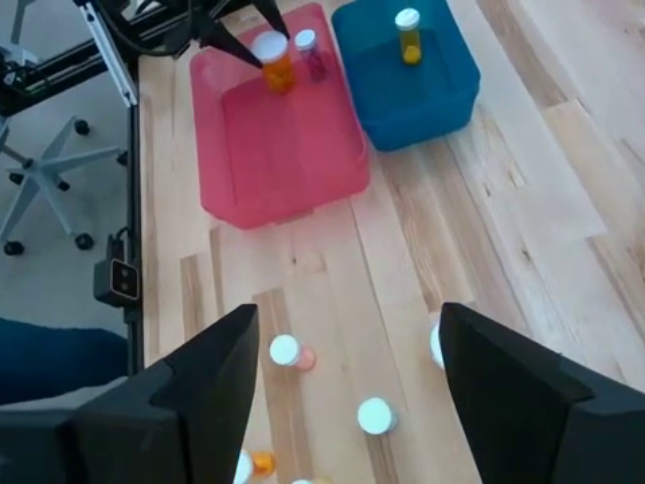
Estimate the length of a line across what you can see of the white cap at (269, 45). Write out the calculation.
Real span ≈ 4.2 cm
Edge pixels: (256, 57), (282, 35)
Apparent span = sqrt((282 - 256)^2 + (57 - 35)^2) = 34 px
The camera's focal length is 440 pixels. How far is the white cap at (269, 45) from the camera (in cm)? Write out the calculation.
Distance = focal length * real span / apparent span = 440 * 4.2 / 34 = 54.4 cm
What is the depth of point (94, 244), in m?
1.773
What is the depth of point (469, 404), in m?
0.088
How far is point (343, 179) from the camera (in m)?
0.463
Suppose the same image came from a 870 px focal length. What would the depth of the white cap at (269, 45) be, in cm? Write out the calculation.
Distance = focal length * real span / apparent span = 870 * 4.2 / 34 = 107.5 cm
